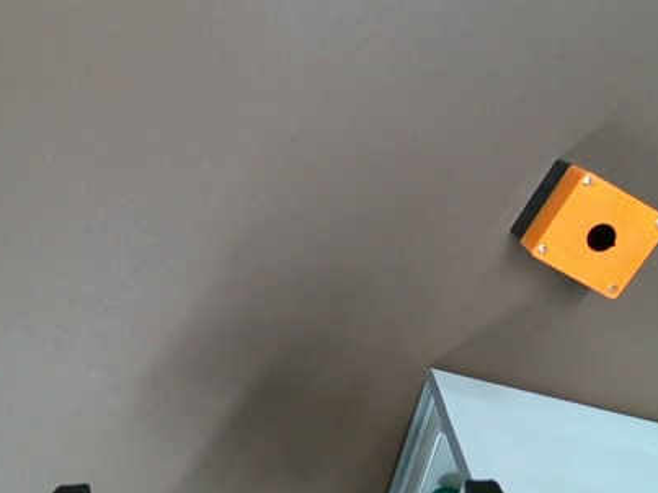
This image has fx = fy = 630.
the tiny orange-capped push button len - 98 mm
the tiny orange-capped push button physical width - 70 mm
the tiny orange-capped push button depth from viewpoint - 459 mm
